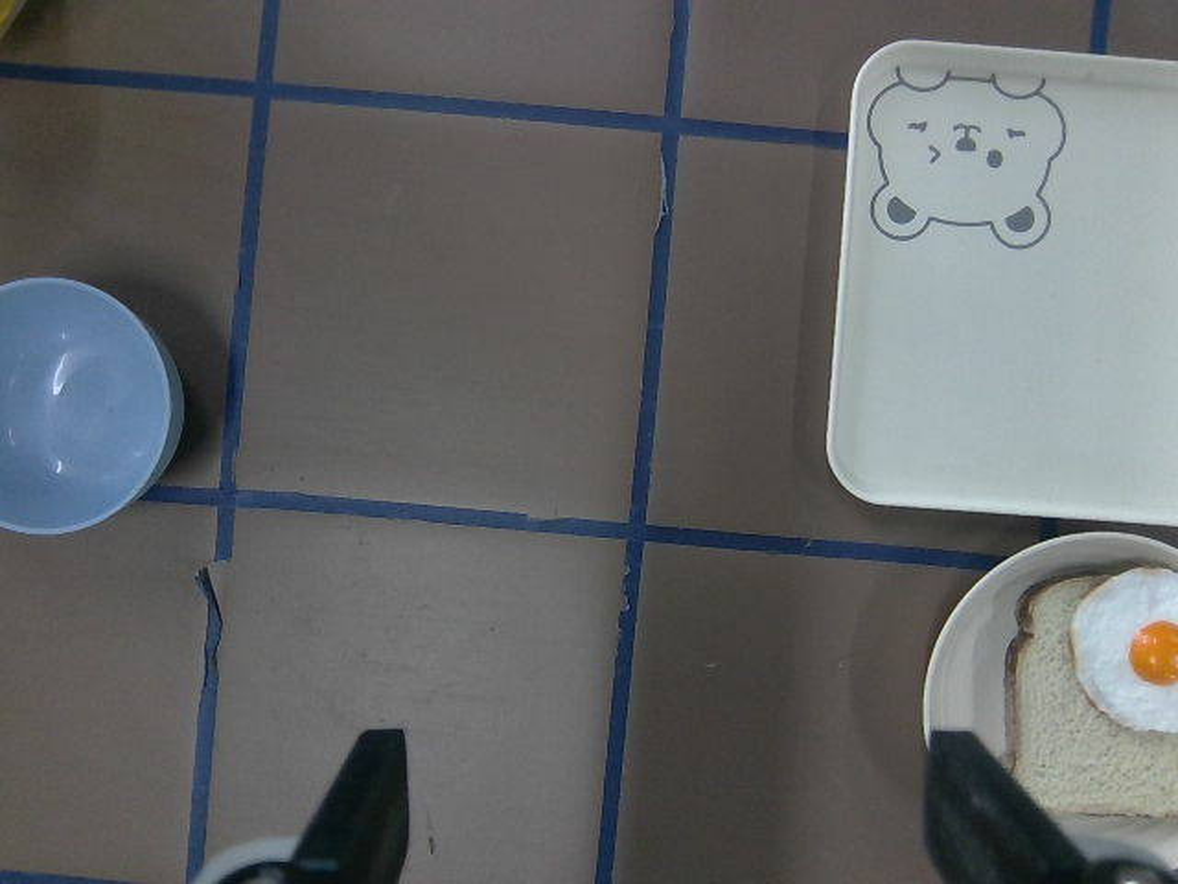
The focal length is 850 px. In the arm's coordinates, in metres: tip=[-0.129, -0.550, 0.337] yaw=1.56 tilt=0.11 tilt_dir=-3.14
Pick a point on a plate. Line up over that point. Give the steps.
Plate: at (958, 663)
Going straight down, the gripper lands at: (617, 544)
Gap right in the image ≈ 0.195 m
Gap up in the image ≈ -0.071 m
Image right, in the arm's axes = (cos(yaw), sin(yaw)) = (cos(1.56), sin(1.56)) = (0.011, 1.000)
Image up, in the arm's axes = (-sin(yaw), cos(yaw)) = (-1.000, 0.011)
Move = gap right × image right + gap up × image up = 0.195 × (0.011, 1.000) + (-0.071) × (-1.000, 0.011) = (0.073, 0.194) m
New position = tip + move = (-0.129, -0.550) + (0.073, 0.194) = (-0.056, -0.356) m
Distance to move = √(0.073² + 0.194²) = 0.207 m
Lined up already (within 0.02 m)? 0.207 ≥ 0.02, so no
